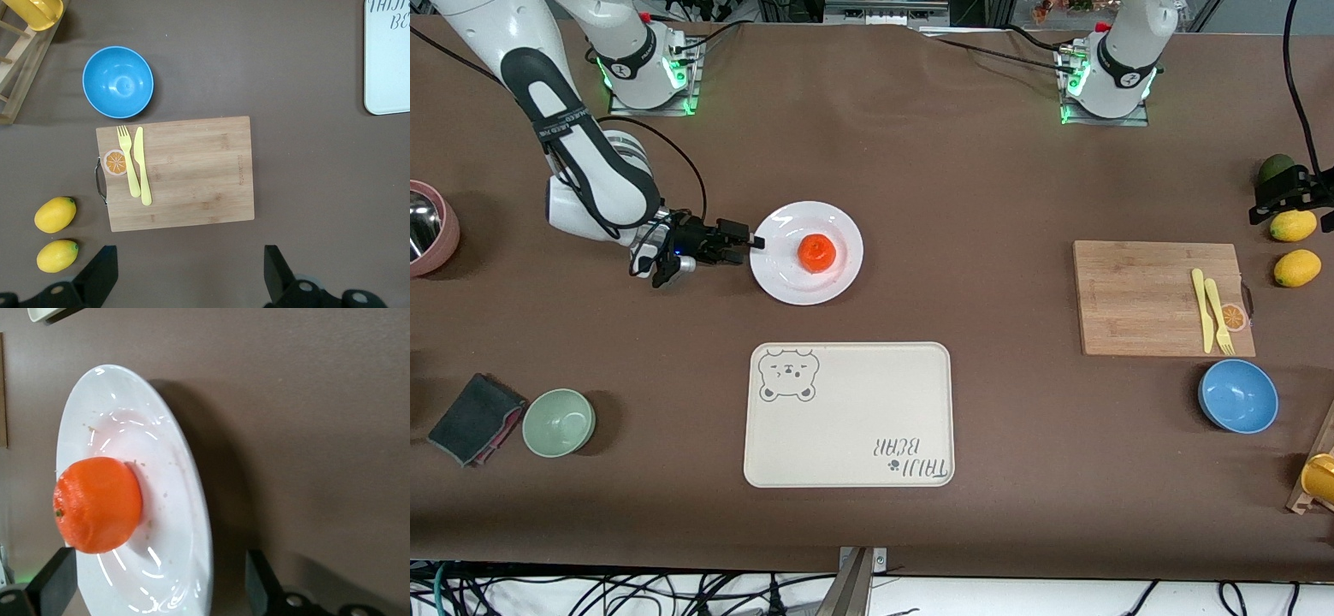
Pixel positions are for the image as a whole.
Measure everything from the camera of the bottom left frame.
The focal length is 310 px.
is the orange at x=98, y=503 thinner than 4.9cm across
no
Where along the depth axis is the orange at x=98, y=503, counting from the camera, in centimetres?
22.2
